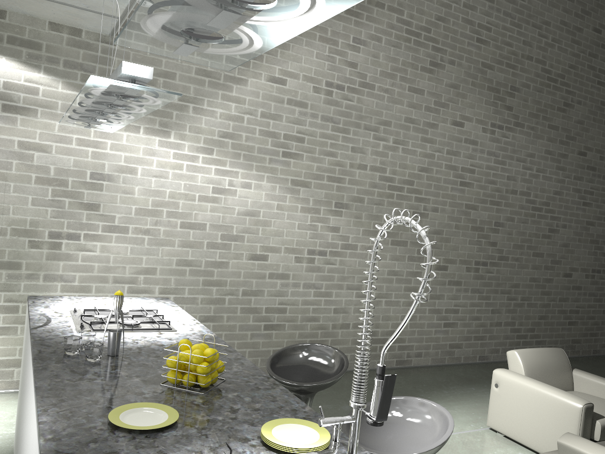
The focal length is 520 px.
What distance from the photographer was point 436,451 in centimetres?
199

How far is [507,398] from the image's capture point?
4.35 metres

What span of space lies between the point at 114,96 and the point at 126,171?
2.75m

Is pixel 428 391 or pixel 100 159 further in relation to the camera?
pixel 428 391

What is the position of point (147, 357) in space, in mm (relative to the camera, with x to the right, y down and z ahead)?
(-686, 579, 2318)

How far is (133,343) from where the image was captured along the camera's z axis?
2.51 meters

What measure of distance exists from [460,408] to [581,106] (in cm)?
485

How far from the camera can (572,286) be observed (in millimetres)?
7595

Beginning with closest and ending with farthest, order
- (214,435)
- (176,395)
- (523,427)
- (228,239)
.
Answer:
(214,435), (176,395), (523,427), (228,239)

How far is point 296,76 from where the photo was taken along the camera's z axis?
5241 millimetres

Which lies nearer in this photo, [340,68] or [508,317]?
[340,68]

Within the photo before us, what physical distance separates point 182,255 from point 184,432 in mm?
3317

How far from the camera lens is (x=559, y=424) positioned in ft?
12.9

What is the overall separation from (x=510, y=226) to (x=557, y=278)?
126cm

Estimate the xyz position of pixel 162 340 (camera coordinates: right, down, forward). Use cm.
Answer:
(-70, 57, 262)

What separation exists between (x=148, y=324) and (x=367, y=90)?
3.75 m

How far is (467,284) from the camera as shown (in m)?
6.58

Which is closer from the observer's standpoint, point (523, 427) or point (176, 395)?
point (176, 395)

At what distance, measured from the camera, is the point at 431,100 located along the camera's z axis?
6088 millimetres

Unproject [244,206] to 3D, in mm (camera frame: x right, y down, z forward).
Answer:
(-558, -203, 5078)

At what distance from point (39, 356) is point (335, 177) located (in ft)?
12.5

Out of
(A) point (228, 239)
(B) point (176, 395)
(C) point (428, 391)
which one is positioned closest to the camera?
(B) point (176, 395)

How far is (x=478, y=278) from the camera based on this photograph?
21.9 feet
